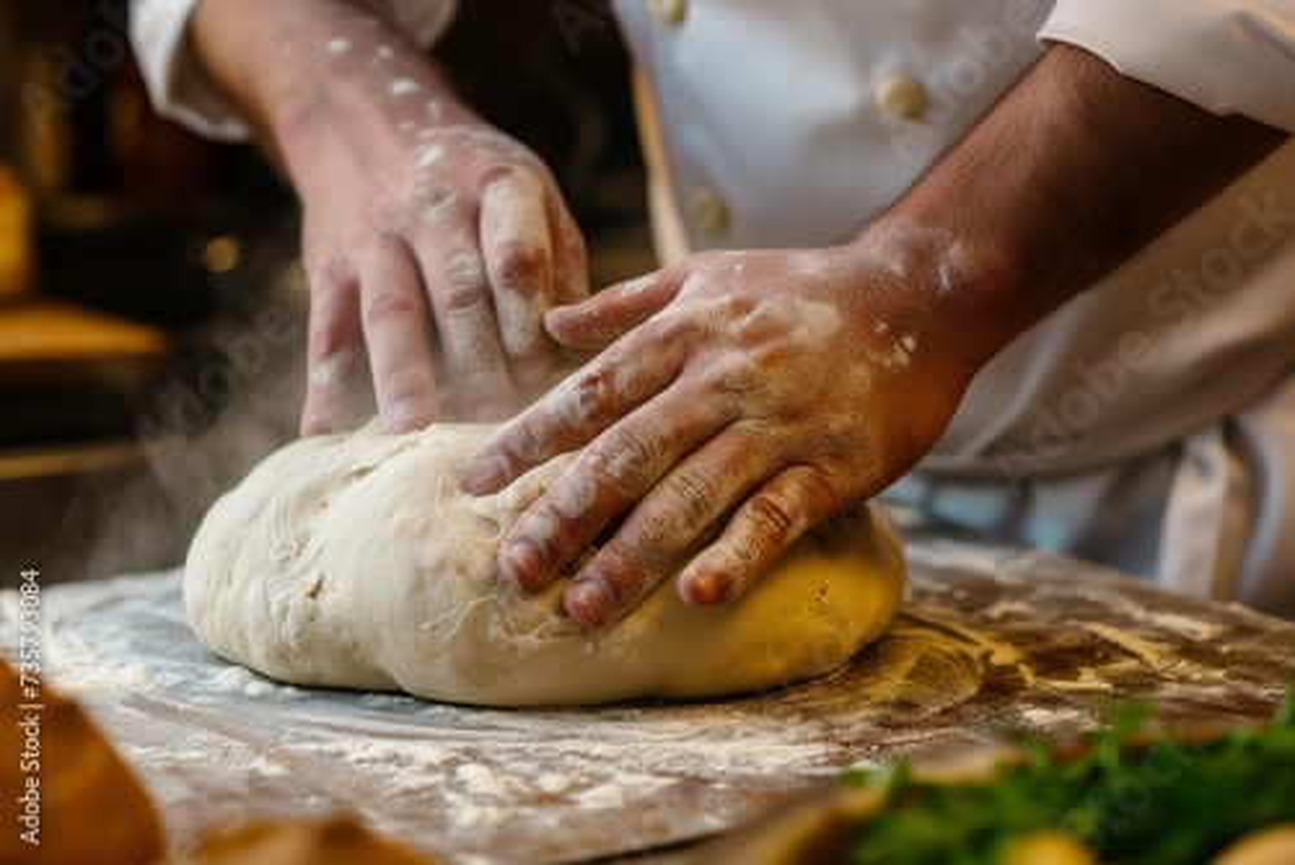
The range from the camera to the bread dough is 92.8 centimetres.
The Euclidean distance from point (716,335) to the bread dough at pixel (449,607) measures 13.8 centimetres.
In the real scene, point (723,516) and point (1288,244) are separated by 31.5 centimetres, point to point.
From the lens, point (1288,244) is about 108.5 centimetres away.
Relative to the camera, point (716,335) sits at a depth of 92.8 centimetres.
